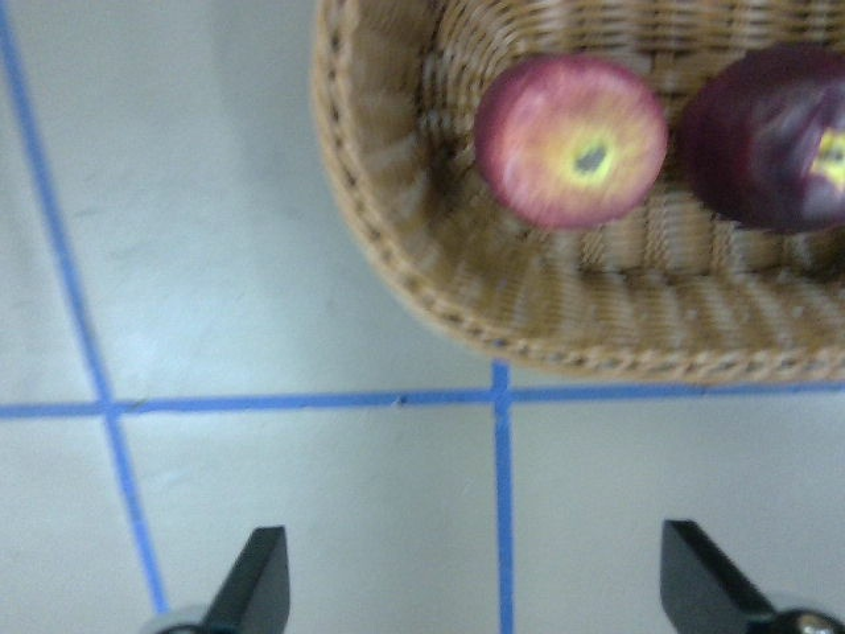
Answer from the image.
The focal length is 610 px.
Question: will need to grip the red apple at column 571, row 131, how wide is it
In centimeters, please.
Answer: ~7.5 centimeters.

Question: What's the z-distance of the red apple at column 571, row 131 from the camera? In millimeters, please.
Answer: ~236 millimeters.

